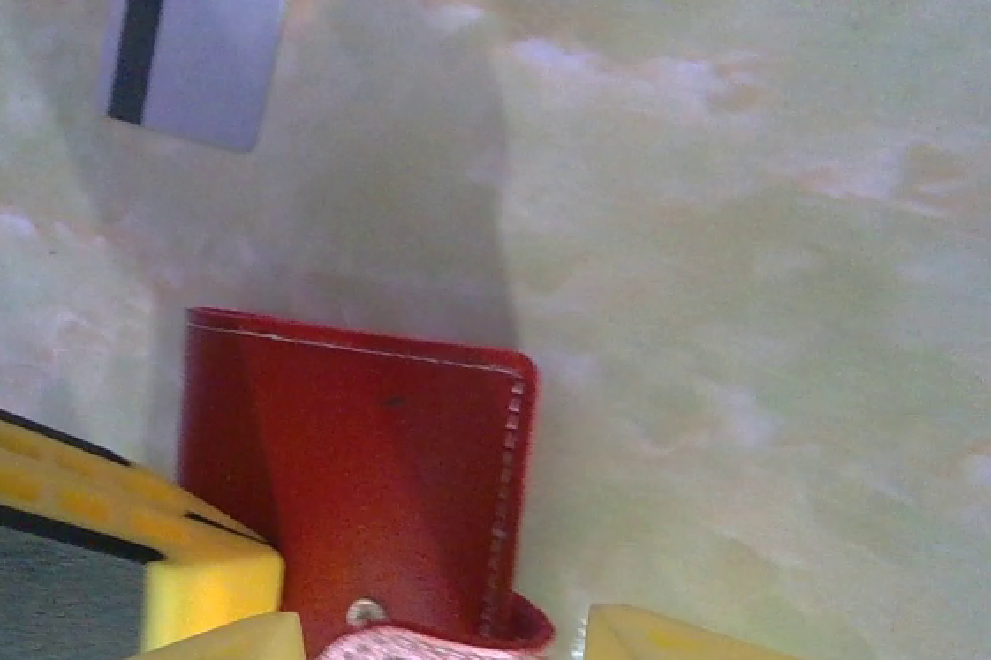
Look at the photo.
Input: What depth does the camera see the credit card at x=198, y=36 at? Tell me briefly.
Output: About 0.153 meters.
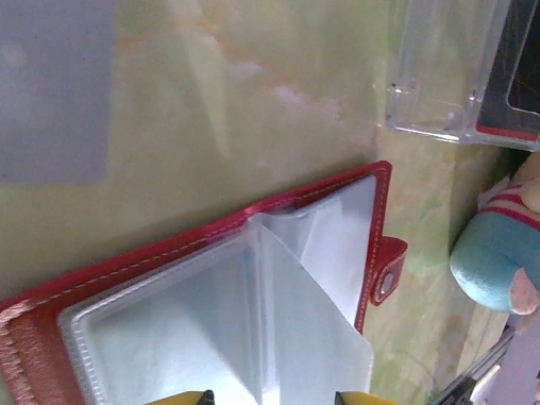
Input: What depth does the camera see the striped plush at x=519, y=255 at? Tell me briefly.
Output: About 0.257 meters.
